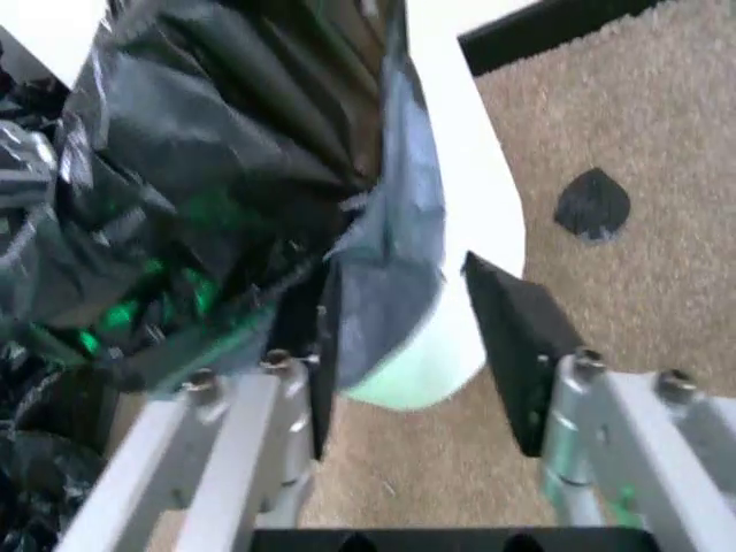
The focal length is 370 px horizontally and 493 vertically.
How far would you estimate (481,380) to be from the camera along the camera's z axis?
1.227 ft

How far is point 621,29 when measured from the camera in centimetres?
43.2

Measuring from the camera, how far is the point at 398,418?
0.400 meters

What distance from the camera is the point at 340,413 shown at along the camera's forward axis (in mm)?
435

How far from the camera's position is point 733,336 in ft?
0.954

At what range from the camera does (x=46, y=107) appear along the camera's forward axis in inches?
26.35

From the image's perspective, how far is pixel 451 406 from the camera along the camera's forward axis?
1.241 feet
